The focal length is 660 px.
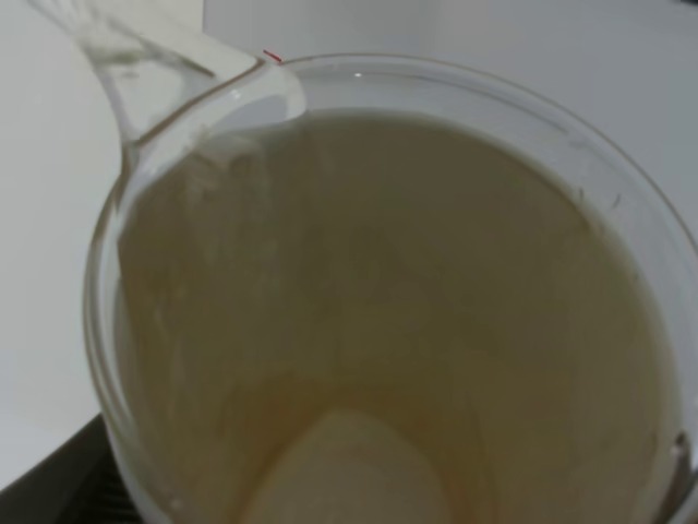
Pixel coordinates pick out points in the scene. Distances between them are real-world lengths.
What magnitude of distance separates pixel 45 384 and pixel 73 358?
19 mm

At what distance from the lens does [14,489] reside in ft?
0.26

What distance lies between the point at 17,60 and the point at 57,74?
0.71 inches

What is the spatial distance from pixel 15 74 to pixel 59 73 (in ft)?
0.07

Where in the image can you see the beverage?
(393,284)

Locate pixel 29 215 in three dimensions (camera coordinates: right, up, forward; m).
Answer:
(-0.138, 0.020, 0.289)

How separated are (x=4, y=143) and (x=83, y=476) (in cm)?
22.4

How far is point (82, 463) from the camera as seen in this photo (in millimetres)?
86

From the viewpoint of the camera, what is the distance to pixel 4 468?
33.9 cm

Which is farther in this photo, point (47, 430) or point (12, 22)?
point (47, 430)

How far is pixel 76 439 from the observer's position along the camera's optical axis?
90 mm

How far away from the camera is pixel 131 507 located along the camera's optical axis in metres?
0.10

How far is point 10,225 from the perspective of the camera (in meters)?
0.28

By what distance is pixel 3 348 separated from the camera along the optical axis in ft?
0.98

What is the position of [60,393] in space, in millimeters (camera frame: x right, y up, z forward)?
(-150, -68, 346)

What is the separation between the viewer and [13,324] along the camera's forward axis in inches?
11.82
